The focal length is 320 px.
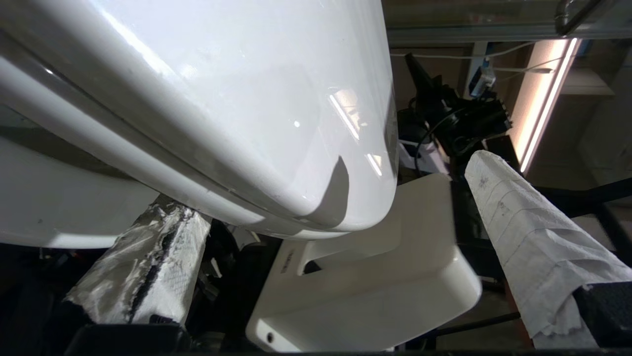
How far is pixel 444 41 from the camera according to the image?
42.36 inches

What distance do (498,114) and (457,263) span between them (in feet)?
1.25

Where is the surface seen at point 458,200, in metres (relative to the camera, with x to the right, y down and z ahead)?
(0.133, 0.018, 0.306)

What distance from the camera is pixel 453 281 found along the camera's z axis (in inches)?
9.98

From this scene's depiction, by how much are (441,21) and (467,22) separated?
87 millimetres

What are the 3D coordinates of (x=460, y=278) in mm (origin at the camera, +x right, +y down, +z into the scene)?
(114, 77, 256)

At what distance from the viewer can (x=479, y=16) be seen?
1.08 meters

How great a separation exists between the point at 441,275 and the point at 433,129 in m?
0.38

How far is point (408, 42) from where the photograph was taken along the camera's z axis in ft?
3.62

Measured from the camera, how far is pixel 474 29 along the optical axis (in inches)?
41.83

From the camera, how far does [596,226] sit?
30.2cm

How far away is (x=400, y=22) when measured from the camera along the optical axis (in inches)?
45.39

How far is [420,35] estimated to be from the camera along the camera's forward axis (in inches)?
43.16

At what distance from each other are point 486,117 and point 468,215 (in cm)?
32.2

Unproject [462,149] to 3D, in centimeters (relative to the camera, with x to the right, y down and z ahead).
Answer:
(25.8, -5.7, 57.4)

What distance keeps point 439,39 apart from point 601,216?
93.9 centimetres

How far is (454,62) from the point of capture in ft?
3.67
